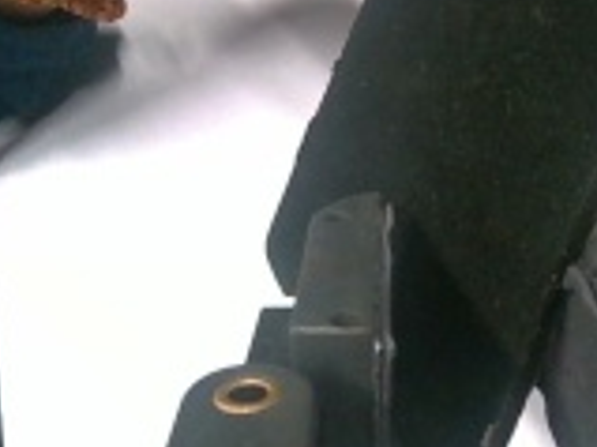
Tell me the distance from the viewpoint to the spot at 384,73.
100 millimetres
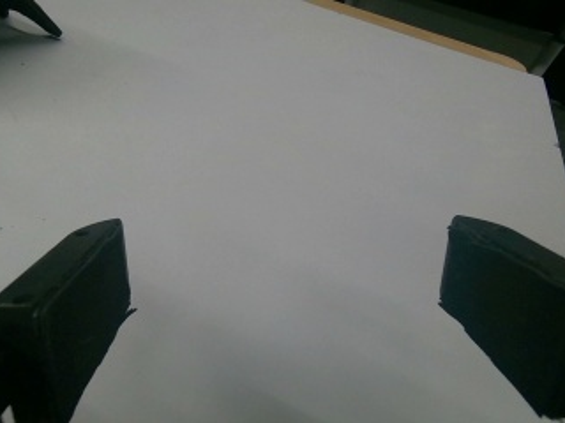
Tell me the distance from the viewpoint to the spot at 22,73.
220 millimetres
